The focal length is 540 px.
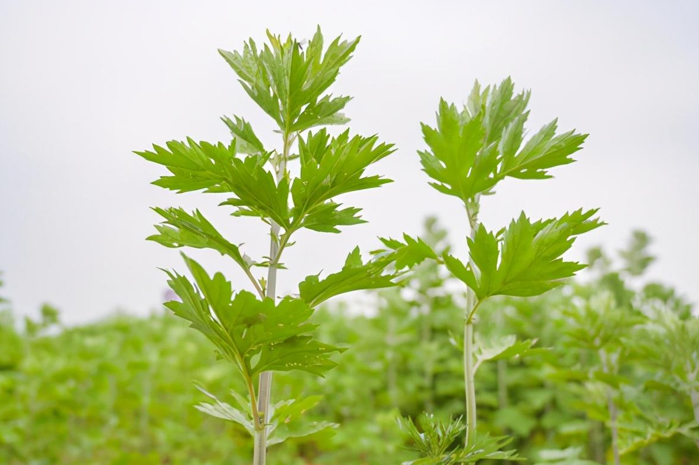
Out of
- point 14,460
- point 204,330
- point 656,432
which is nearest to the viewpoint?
point 204,330

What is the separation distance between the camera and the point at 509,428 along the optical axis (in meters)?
2.12

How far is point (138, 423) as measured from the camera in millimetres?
2876

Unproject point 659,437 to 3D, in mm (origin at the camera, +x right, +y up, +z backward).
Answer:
(586, -387, -1016)

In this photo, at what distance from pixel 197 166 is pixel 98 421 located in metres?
2.86

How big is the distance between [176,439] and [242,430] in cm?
44

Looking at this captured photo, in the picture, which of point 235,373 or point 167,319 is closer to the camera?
point 235,373

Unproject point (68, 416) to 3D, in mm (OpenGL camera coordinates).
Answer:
(-1389, -910, -2651)

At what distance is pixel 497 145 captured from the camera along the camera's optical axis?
2.41 feet

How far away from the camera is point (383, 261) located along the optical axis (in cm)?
66

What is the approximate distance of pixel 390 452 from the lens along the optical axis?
1.89 m

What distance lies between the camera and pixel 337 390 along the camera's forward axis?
8.48ft

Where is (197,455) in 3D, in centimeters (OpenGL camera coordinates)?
(-73, -108, -259)

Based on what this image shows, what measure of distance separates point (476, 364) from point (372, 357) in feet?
5.50

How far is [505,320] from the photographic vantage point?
2152mm

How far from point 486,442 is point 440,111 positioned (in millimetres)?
429

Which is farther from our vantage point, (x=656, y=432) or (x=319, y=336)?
(x=319, y=336)

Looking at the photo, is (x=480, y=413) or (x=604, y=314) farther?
(x=480, y=413)

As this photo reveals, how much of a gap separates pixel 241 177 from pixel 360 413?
1.91m

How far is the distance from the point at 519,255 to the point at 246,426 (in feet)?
1.33

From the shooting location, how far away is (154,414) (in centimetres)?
266

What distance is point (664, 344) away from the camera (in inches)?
39.6

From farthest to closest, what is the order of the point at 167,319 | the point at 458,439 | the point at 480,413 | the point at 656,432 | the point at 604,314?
the point at 167,319 → the point at 480,413 → the point at 458,439 → the point at 604,314 → the point at 656,432
